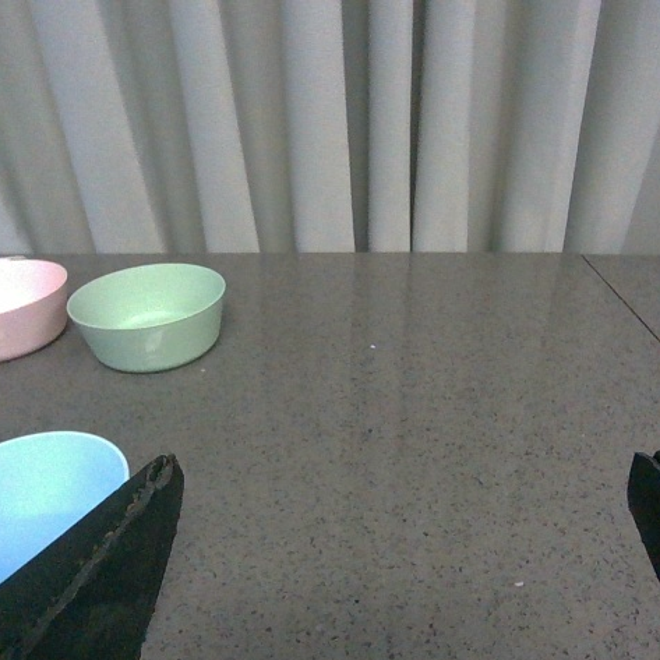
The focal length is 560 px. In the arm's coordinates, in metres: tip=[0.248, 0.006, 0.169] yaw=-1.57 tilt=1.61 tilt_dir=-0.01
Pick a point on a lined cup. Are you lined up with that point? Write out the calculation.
Lined cup: pixel (3, 516)
Going straight down, the gripper lands: below the picture
Offset right in the picture ~ -0.153 m
Offset up in the picture ~ 0.090 m
Picture right, in the arm's axes = (cos(yaw), sin(yaw)) = (cos(-1.57), sin(-1.57)) = (0.001, -1.000)
Picture up, in the arm's axes = (-sin(yaw), cos(yaw)) = (1.000, 0.001)
Move = offset right * picture right + offset up * picture up = -0.153 * (0.001, -1.000) + 0.090 * (1.000, 0.001) = (0.090, 0.153) m
Target = tip + move = (0.248, 0.006) + (0.090, 0.153) = (0.338, 0.159) m
Distance to move = sqrt(0.090**2 + 0.153**2) = 0.178 m
Lined up (within 0.02 m)? 0.178 >= 0.02, so no
